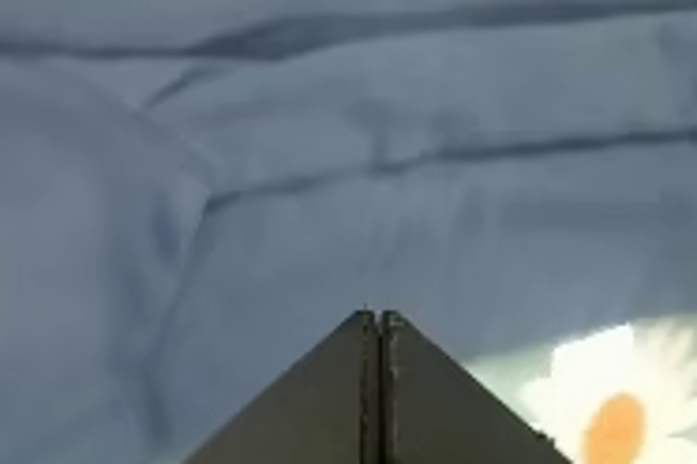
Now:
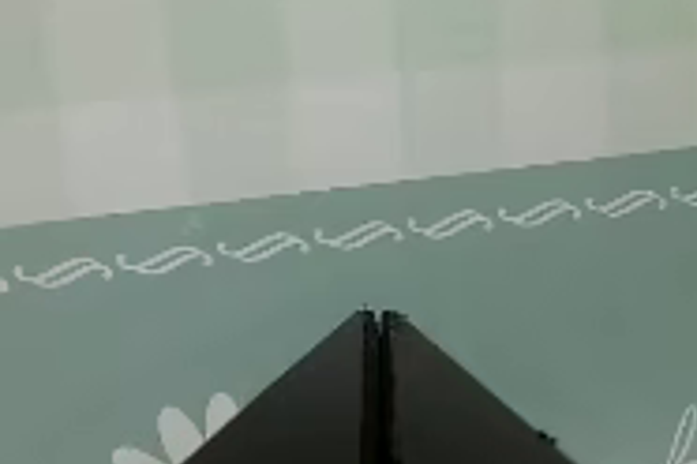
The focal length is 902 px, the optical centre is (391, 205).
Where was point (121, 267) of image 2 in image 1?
out of view
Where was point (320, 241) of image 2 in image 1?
out of view
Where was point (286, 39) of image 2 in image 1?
out of view
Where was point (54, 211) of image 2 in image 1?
out of view
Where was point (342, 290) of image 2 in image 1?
out of view
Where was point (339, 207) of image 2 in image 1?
out of view
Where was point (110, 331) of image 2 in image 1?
out of view
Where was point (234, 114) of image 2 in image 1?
out of view
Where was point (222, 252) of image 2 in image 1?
out of view
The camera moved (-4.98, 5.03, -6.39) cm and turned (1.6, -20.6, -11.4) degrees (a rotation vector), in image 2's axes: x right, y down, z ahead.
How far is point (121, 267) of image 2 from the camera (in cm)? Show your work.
Same point in image 1: out of view, so can't triangulate
Depth by eye ≈ 32.3 cm
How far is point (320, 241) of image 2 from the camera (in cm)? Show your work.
Same point in image 1: out of view, so can't triangulate
Depth by eye ≈ 33.4 cm
